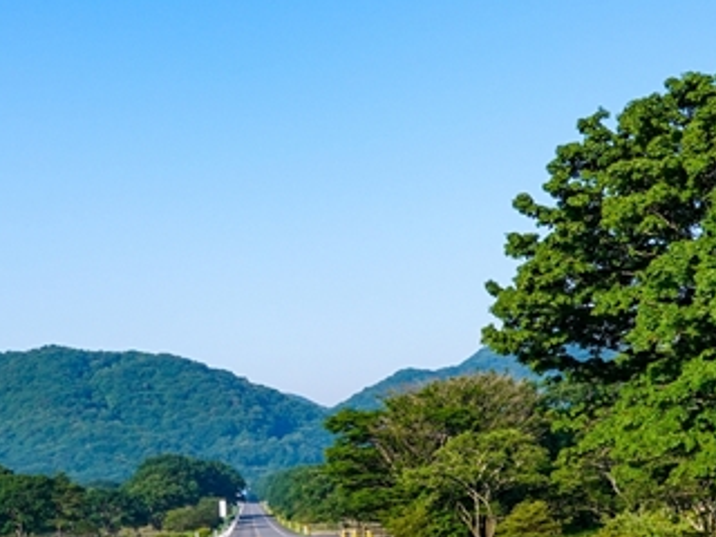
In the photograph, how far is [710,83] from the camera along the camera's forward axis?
772 inches

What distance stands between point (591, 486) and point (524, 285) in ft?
115

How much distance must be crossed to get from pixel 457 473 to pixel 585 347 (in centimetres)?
2860

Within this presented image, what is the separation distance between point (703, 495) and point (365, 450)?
110 feet

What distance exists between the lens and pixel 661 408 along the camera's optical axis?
1764cm

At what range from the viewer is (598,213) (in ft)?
66.9

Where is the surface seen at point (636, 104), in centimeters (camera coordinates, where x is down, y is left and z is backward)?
(-309, -521, -2019)

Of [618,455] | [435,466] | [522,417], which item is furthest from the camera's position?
[522,417]

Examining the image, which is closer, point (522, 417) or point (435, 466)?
point (435, 466)

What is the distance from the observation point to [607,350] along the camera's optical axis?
20807 mm

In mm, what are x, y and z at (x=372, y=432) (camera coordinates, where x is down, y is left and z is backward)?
(10735, -870, -67115)

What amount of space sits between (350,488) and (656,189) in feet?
180

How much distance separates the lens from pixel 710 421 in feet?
54.1

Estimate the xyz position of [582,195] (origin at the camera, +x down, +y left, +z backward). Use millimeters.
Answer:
(-1369, -4236, -20177)

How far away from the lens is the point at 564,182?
2099 centimetres

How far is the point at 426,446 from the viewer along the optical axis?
6394 cm

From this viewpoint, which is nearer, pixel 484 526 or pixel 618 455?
pixel 618 455

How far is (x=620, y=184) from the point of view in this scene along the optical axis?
19.5 metres

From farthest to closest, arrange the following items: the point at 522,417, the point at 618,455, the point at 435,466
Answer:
1. the point at 522,417
2. the point at 435,466
3. the point at 618,455

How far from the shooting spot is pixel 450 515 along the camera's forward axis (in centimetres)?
5496

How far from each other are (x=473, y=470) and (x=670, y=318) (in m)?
34.5

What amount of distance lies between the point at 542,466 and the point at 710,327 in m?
37.1

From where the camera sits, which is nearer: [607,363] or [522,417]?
[607,363]
